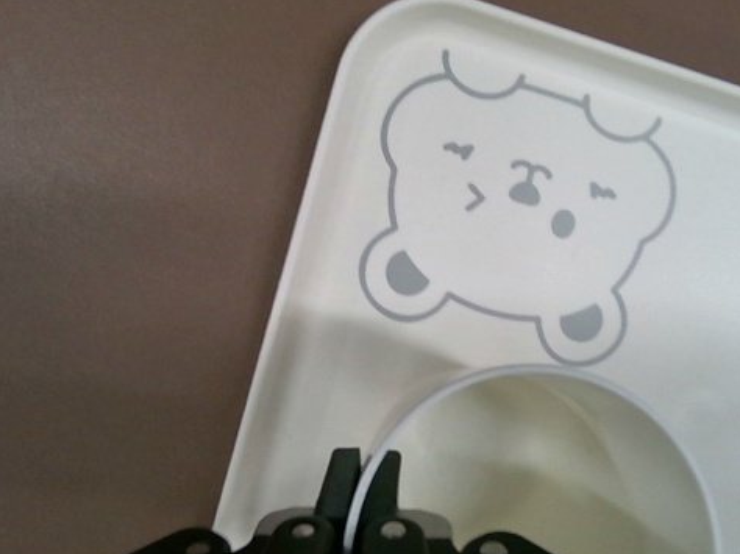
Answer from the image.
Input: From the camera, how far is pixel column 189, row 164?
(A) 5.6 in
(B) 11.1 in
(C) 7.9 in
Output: (C) 7.9 in
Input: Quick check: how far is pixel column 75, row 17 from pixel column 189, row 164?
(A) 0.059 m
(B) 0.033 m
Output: (A) 0.059 m
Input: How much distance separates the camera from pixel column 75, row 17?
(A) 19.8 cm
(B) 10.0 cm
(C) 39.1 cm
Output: (A) 19.8 cm
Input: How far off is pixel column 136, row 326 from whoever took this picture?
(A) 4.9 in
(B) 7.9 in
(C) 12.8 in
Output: (B) 7.9 in
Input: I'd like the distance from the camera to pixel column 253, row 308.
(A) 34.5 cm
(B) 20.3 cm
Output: (B) 20.3 cm
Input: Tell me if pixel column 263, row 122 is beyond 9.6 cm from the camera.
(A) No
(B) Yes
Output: (B) Yes
